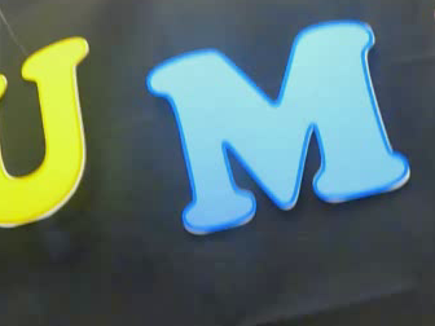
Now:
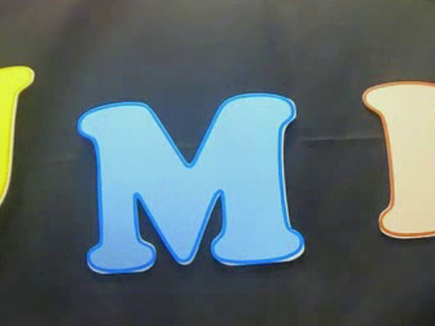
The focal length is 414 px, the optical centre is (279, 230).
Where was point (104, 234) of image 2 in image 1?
[197, 191]
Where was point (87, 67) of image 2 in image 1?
[141, 30]
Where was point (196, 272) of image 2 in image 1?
[300, 215]
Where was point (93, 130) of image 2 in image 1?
[165, 86]
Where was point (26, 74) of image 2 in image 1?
[79, 45]
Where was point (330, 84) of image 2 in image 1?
[399, 7]
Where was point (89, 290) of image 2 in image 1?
[190, 254]
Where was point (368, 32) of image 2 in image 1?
out of view
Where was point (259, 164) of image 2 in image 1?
[348, 92]
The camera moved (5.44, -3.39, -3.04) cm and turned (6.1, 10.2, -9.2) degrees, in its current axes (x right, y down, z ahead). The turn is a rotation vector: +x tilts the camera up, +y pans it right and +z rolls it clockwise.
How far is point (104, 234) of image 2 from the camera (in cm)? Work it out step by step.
Same point in image 1: (197, 191)
Lens distortion: too large to triangulate
Estimated depth ≈ 55.4 cm
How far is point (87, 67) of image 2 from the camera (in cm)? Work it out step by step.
Same point in image 1: (141, 30)
Lens distortion: too large to triangulate
Estimated depth ≈ 54.0 cm
